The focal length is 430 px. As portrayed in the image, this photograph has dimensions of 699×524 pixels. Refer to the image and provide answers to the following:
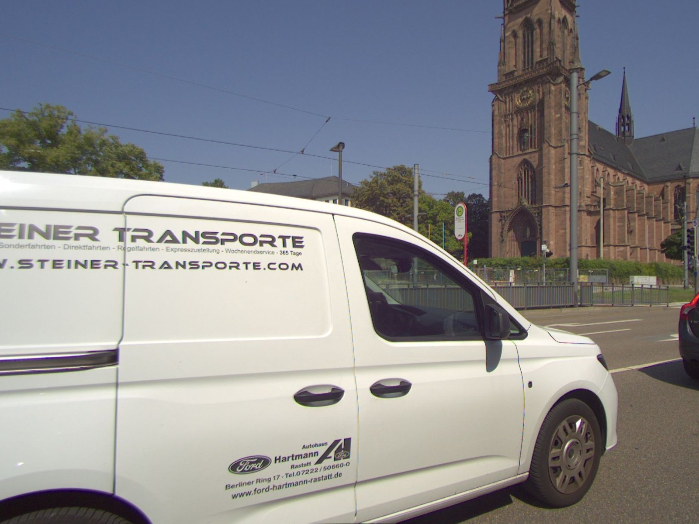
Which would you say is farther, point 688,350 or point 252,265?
point 688,350

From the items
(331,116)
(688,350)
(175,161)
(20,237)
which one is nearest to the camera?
(20,237)

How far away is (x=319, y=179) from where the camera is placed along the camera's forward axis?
2.04m

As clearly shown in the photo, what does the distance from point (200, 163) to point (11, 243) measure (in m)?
0.69

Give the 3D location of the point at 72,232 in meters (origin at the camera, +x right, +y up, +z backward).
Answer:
(-0.99, 0.10, -1.58)

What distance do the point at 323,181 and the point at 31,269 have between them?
1149mm

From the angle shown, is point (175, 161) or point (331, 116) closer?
point (175, 161)

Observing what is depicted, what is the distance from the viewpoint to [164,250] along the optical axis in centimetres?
166

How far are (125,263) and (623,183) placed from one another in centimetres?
8635

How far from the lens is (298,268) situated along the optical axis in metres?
1.91

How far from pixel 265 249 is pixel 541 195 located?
7140 centimetres

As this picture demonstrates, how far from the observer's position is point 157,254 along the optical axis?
1636 millimetres

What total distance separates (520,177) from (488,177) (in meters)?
5.79

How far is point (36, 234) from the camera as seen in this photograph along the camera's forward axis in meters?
1.52

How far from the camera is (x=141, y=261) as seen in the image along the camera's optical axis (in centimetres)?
168

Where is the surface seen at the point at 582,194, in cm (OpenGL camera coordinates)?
(3870, 1085, -7003)

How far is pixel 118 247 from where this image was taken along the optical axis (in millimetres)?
1595

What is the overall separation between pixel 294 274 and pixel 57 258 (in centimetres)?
85

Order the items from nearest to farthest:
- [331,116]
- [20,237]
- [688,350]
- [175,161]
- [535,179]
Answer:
[20,237] < [175,161] < [331,116] < [688,350] < [535,179]

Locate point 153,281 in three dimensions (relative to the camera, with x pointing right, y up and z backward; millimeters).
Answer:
(-748, -71, -1677)

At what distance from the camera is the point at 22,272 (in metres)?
1.49

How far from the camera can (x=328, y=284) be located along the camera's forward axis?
1.93 metres

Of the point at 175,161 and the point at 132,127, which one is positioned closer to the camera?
the point at 132,127
